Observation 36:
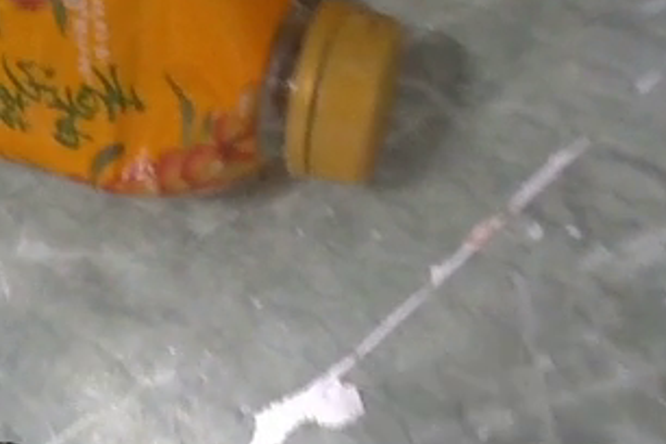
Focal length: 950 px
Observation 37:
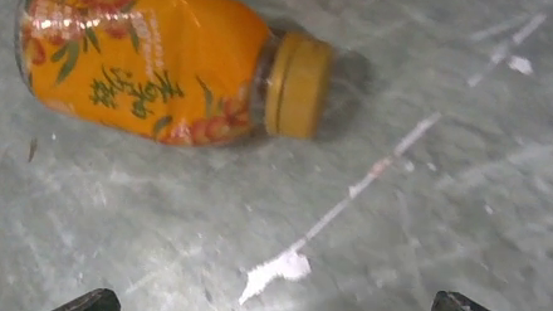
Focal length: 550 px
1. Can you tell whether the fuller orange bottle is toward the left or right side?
left
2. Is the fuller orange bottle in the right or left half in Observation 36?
left
